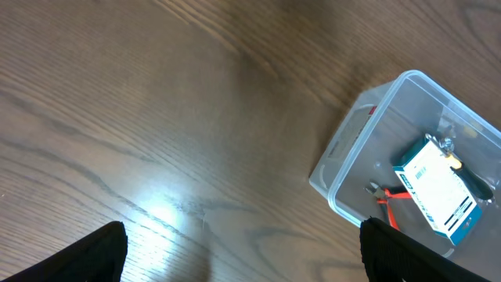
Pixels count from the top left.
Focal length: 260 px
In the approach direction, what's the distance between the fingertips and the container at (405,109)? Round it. roughly 0.30 m
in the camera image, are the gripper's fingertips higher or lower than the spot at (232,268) higher
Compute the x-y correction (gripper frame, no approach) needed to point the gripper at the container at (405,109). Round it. right 0.23 m, then down 0.05 m
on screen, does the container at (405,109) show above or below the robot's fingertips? above
